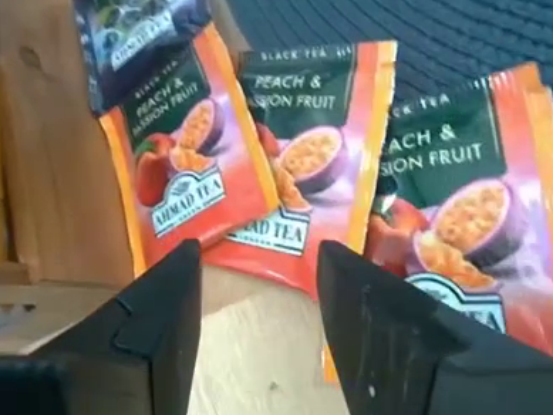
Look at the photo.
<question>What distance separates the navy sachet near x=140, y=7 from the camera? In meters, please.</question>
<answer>0.187</answer>
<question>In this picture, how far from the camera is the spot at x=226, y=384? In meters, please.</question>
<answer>0.148</answer>
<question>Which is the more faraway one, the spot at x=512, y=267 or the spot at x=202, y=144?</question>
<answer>spot at x=202, y=144</answer>
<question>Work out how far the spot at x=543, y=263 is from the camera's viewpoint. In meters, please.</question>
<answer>0.112</answer>
